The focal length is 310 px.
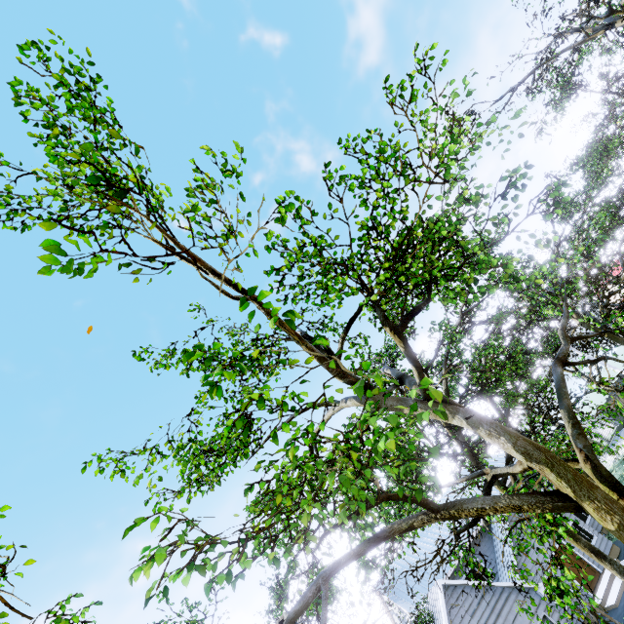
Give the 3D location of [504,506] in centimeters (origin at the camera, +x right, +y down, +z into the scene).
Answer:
(306, 309, 496)

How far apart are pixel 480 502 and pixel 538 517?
287 centimetres

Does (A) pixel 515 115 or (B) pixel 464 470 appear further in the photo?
(B) pixel 464 470

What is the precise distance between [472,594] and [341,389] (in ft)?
59.9

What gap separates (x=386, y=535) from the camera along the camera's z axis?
5.75 meters

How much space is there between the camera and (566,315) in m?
7.93

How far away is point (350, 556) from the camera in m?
5.84

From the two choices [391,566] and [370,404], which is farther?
[391,566]

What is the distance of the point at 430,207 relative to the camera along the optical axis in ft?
17.7

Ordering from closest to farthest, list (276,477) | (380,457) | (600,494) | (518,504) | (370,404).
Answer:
(380,457), (370,404), (276,477), (600,494), (518,504)

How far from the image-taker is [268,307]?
2.50 metres

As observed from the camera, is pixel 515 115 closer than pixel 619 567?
Yes

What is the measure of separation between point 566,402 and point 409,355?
3.01 m

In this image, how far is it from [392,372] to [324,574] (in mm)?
4534

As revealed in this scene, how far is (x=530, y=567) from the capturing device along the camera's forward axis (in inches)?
747

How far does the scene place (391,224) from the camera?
5.66 metres

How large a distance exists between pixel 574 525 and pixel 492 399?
9211mm

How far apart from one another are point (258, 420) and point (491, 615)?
49.6 feet

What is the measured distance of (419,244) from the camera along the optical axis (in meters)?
6.62

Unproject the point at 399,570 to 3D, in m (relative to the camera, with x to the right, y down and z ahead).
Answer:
(6.83, 20.26, 24.42)

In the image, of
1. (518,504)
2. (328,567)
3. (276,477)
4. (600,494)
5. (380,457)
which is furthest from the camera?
(328,567)

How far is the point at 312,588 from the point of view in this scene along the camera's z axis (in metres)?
5.78

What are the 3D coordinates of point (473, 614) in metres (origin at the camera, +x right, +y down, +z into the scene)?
(7.29, 13.68, 14.09)
